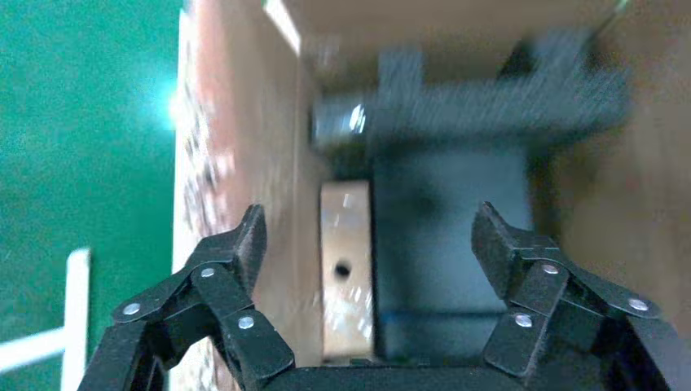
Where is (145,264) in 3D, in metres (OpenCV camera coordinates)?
(-0.222, 0.071, 0.390)

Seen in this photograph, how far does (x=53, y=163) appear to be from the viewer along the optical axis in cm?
40.7

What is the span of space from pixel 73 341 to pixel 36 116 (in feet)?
0.866

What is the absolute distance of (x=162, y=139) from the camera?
0.388 meters

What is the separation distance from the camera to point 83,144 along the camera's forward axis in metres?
0.401

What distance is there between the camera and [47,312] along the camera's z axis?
405 mm

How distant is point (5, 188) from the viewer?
16.33 inches

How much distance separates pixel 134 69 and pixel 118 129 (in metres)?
0.069

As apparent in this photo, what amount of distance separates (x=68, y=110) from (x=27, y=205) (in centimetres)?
12.3

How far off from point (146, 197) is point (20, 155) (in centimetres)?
16.9

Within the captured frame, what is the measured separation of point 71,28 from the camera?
40.5cm

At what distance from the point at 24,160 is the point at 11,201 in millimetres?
50

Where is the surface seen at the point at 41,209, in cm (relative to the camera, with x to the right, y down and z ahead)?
(-35.5, 1.2, 40.9)

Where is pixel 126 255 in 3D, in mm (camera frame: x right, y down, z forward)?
(-245, 62, 393)

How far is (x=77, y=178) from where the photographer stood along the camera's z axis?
402 mm

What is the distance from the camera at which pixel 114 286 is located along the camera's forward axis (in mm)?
395

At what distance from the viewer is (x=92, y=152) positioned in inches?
15.73

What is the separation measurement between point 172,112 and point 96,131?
0.314 ft
